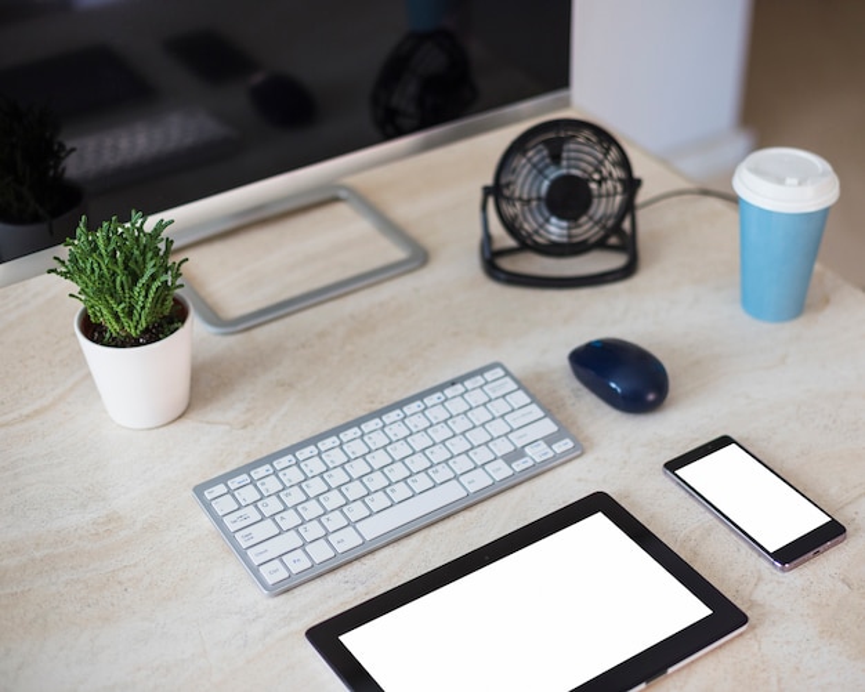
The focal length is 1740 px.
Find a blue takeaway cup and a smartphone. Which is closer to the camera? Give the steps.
Blue takeaway cup: pixel (781, 227), depth ≈ 149.3 cm
Smartphone: pixel (756, 502), depth ≈ 135.4 cm
Compare the depths: 135.4 < 149.3
Closer: smartphone
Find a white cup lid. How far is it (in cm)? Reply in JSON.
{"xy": [786, 180], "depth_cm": 148.2}
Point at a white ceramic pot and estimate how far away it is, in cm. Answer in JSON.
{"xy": [143, 376], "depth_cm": 140.7}
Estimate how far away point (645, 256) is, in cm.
163.9
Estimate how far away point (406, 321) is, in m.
1.56
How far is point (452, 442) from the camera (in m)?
1.42
